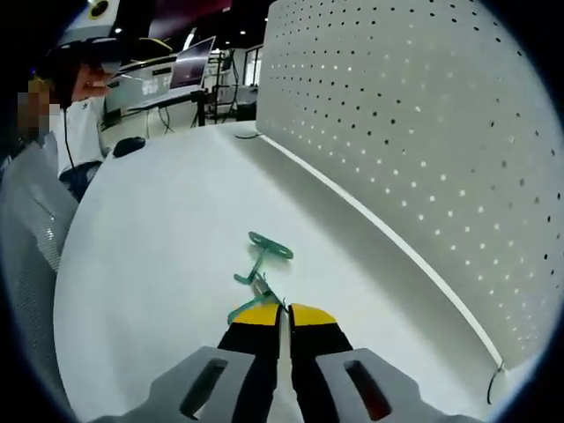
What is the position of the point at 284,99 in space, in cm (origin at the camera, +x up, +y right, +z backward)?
(22.8, -0.2, -30.5)

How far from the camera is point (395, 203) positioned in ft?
0.624

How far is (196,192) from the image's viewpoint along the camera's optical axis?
23.1 centimetres

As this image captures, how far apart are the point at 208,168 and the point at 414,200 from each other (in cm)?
29.9

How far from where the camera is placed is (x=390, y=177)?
0.186 metres

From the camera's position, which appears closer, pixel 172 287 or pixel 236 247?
pixel 172 287

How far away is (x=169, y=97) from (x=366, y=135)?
676 millimetres

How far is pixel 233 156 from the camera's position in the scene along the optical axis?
327 millimetres

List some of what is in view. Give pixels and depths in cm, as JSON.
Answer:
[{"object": "perforated mounting plate", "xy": [423, 141], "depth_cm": 13.6}, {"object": "green hook assembly", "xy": [270, 246], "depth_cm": 15.9}, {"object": "white bench", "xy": [159, 264], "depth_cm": 14.1}]

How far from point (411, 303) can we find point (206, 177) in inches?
12.16

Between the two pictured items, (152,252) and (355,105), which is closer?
(152,252)

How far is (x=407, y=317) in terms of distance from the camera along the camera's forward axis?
12.6 cm

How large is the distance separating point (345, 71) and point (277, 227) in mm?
221

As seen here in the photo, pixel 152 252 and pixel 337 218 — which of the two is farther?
pixel 337 218

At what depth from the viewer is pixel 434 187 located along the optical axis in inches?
5.55

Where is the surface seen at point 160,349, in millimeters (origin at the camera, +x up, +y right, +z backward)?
(-95, -90, -87)

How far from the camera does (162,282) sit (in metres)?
0.129

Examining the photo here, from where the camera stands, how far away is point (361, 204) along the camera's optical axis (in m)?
0.235
